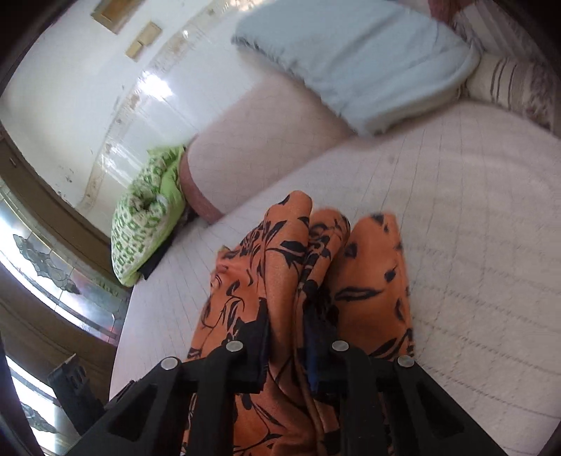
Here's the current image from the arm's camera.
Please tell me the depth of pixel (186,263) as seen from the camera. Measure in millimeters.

554 millimeters

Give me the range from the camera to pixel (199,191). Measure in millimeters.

566 millimeters

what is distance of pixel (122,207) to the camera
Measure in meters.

0.493 meters

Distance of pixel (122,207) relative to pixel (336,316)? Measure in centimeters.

63.4 centimeters

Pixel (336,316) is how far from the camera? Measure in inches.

6.5 inches

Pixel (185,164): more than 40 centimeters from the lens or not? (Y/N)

Y

